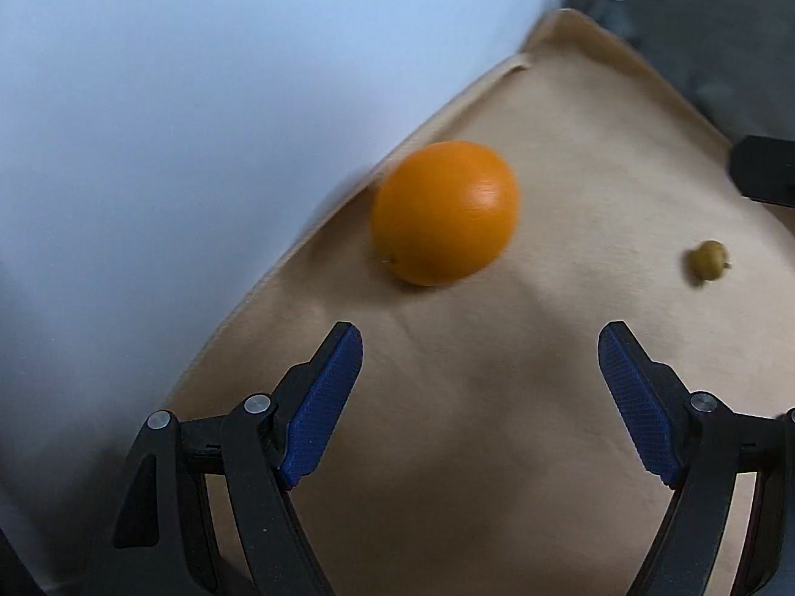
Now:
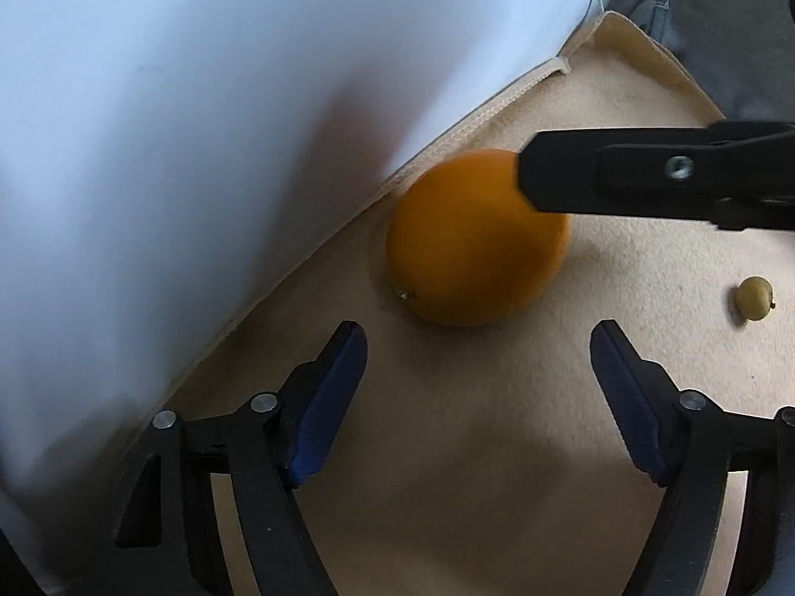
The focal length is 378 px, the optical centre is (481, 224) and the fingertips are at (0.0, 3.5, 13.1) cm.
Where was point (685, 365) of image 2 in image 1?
[642, 319]
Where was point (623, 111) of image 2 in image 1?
[582, 98]
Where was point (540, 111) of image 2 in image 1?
[503, 104]
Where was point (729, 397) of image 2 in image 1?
[689, 351]
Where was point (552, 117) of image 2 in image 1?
[514, 109]
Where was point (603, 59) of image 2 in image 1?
[560, 52]
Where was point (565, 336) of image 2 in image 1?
[531, 299]
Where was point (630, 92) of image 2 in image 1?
[588, 81]
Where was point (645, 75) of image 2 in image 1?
[602, 64]
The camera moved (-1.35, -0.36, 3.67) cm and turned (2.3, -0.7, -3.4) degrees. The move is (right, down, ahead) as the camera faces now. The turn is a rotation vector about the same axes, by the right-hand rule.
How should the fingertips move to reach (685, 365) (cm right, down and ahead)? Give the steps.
Same point in image 1: (642, 319)
Lens distortion: too large to triangulate
Depth ≈ 18.8 cm
Right of the camera ≈ 12.0 cm
Down from the camera ≈ 8.3 cm
Offset = (right, down, depth) - fingertips = (12.0, 8.3, 18.8) - (0.0, 3.5, 13.1) = (12.0, 4.8, 5.7) cm
Would closing now pinch that exact spot? no
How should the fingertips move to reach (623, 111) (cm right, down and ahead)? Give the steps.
Same point in image 1: (582, 98)
Lens distortion: too large to triangulate
Depth ≈ 26.5 cm
Right of the camera ≈ 10.9 cm
Down from the camera ≈ -8.7 cm
Offset = (right, down, depth) - fingertips = (10.9, -8.7, 26.5) - (0.0, 3.5, 13.1) = (10.9, -12.2, 13.4) cm
Would closing now pinch that exact spot? no
